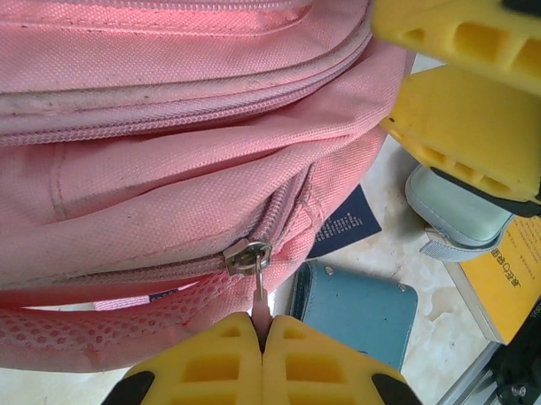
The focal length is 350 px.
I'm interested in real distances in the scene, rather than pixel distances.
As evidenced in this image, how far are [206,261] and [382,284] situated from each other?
0.613ft

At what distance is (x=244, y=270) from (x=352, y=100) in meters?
0.069

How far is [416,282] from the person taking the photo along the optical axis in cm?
30.0

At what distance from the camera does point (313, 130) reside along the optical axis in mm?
115

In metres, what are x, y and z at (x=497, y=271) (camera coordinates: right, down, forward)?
(0.211, 0.064, 0.326)

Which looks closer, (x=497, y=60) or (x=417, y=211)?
(x=497, y=60)

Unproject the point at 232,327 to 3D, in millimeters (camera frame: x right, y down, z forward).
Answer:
(-9, 30, 83)

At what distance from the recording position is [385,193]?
0.287 meters

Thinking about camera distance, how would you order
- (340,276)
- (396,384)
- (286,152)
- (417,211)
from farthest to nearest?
1. (417,211)
2. (340,276)
3. (286,152)
4. (396,384)

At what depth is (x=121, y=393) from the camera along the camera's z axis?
56 mm

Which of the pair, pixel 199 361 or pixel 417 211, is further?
pixel 417 211

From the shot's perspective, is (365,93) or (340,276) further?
(340,276)

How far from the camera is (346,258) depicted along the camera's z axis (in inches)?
10.50

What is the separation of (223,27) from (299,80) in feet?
0.104

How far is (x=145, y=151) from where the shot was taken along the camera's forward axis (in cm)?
11.3

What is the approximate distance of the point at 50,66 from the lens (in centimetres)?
10.1

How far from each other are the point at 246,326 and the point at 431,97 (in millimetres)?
106

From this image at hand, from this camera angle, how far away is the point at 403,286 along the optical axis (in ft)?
0.892

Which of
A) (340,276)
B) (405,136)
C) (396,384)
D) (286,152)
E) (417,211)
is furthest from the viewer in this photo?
(417,211)

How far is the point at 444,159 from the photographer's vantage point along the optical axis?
0.135m

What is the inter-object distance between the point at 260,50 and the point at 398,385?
10.9 cm

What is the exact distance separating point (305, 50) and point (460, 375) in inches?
13.06

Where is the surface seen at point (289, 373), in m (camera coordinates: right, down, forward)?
(0.004, 0.035, 0.070)
